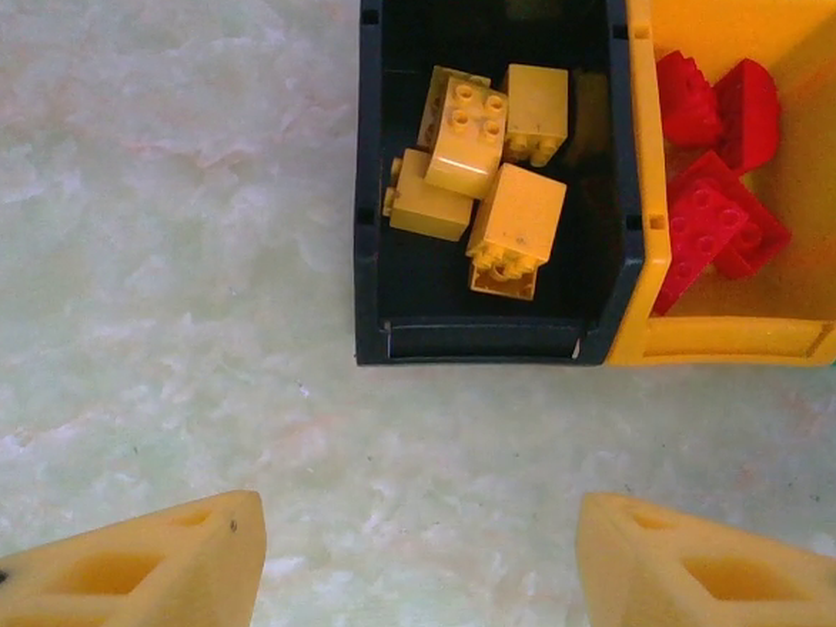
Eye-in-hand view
Operator: Can you confirm the jaws are lined up with the black bin at <387, 342> to within 2 in?
Robot: No
Operator: Must the jaws be moved left so they line up with the orange bin at <728, 342>?
Robot: No
Operator: Determine the axial distance between the fingertips and the black bin at <387, 342>. Use inches. Reply in plain English.
Robot: Roughly 5.7 in.
Operator: Approach-axis distance from fingertips to the orange bin at <728, 342>, please. Use inches. Reply in plain English.
Robot: The orange bin at <728, 342>: 6.4 in.
